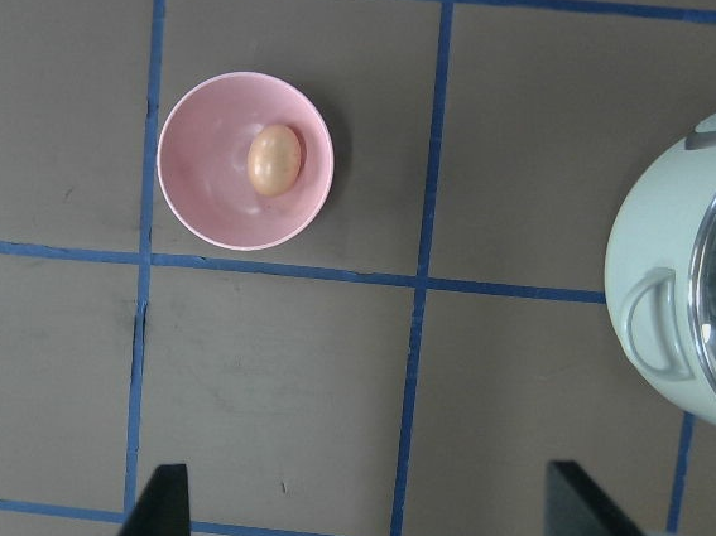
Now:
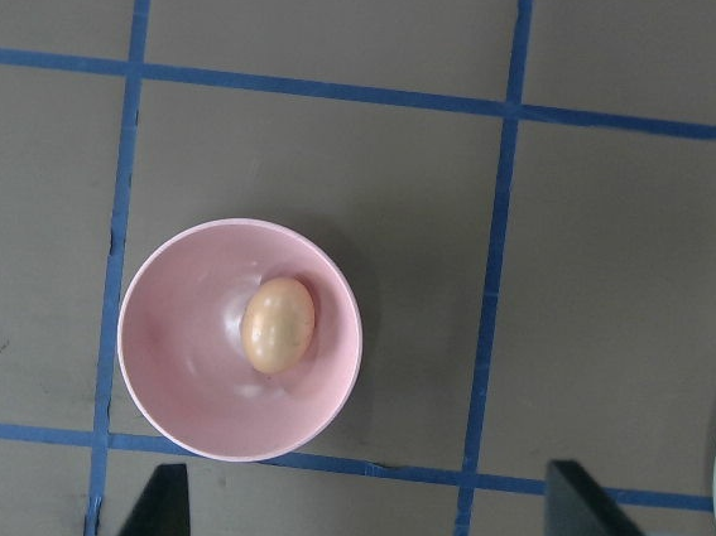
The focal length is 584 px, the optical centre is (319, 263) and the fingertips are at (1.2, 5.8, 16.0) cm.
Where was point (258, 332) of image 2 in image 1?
[258, 165]
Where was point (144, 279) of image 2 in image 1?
[175, 120]
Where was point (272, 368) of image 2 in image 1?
[269, 192]
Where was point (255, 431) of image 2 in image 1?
[258, 235]
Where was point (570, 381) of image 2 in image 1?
[497, 205]
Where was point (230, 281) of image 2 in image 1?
[238, 129]
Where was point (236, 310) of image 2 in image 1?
[243, 152]
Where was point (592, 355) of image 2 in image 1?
[514, 185]
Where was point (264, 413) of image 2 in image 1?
[264, 223]
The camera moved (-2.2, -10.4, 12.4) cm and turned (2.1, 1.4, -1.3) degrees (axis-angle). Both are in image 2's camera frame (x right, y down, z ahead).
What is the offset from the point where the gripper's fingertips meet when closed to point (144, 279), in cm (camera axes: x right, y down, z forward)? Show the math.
Same point in image 1: (175, 120)
Lens distortion: small
Without the rotation = (175, 120) rotated by (-2.1, -1.4, 1.3) degrees = (164, 138)
Disparity in y = 138 - 279 = -141 px
Pixels from centre = 138 - 263 = -125 px
Depth = (focal length * move down - pixels from centre * move ahead) / disparity = (584 * (-10.4) - (-125) * 12.4) / (-141) = (-6073.6 - (-1550)) / (-141) = -4523.6 / (-141) = 32.1 cm
Right of the camera = (x - centre x) * depth / focal length = (144 - 319) * 32.1 / 584 = -9.6 cm
Down from the camera = (y - centre y) * depth / focal length = (279 - 263) * 32.1 / 584 = 0.9 cm
From the fingertips = (right, down, depth) - fingertips = (-9.6, 0.9, 32.1) - (1.2, 5.8, 16.0) = (-10.8, -4.9, 16.1) cm
Would the fingertips close on that exact spot? no
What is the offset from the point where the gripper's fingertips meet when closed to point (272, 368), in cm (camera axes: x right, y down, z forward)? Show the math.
Same point in image 1: (269, 192)
Lens distortion: small
Without the rotation = (269, 192) rotated by (-2.1, -1.4, 1.3) degrees = (256, 212)
Disparity in y = 212 - 368 = -156 px
Pixels from centre = 212 - 263 = -51 px
Depth = (focal length * move down - pixels from centre * move ahead) / disparity = (584 * (-10.4) - (-51) * 12.4) / (-156) = (-6073.6 - (-632.4)) / (-156) = -5441.2 / (-156) = 34.9 cm
Right of the camera = (x - centre x) * depth / focal length = (272 - 319) * 34.9 / 584 = -2.8 cm
Down from the camera = (y - centre y) * depth / focal length = (368 - 263) * 34.9 / 584 = 6.3 cm
From the fingertips = (right, down, depth) - fingertips = (-2.8, 6.3, 34.9) - (1.2, 5.8, 16.0) = (-4.0, 0.5, 18.9) cm
Would the fingertips close on that exact spot? no
